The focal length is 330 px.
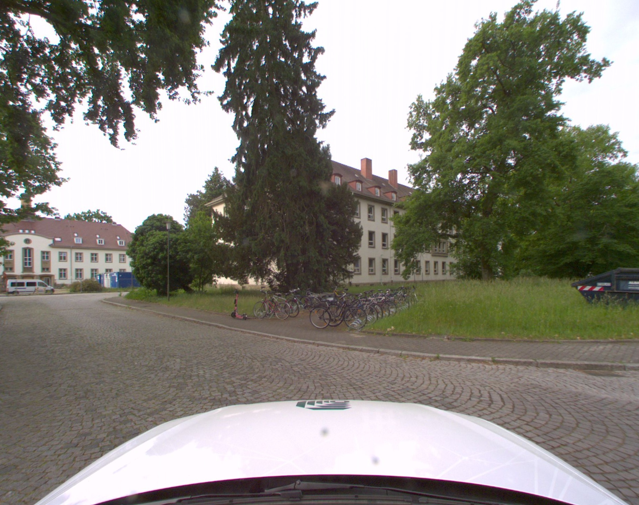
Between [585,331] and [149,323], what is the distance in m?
14.2

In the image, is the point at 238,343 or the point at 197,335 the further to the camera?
the point at 197,335

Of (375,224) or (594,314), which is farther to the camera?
(375,224)

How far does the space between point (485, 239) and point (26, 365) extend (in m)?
27.0

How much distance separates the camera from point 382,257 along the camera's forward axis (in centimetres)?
4446

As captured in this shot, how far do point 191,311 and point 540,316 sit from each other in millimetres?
15644

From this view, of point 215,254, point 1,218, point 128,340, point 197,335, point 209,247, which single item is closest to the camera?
point 128,340

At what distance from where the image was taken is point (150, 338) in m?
9.07

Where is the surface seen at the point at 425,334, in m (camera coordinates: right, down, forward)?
(2.76, 2.14, 8.39)

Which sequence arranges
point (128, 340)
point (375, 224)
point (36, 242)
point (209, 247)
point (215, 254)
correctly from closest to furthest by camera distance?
point (128, 340), point (215, 254), point (209, 247), point (375, 224), point (36, 242)

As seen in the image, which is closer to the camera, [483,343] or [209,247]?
[483,343]

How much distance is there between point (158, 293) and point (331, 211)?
51.2 ft

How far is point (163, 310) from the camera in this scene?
18.4 metres

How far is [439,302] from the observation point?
9.12 metres

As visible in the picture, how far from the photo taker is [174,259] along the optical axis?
2486 cm

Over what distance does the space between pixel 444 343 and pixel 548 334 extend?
2.58 m

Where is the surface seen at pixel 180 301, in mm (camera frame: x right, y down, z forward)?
(-8957, 3148, 20664)

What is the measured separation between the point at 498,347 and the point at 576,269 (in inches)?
1486

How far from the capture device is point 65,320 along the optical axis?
1398 cm

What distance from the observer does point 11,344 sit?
342 inches

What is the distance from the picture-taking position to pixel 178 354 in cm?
691

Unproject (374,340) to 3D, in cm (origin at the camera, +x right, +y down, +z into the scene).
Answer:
(141, 223, 822)

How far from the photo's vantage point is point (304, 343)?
8.28 meters
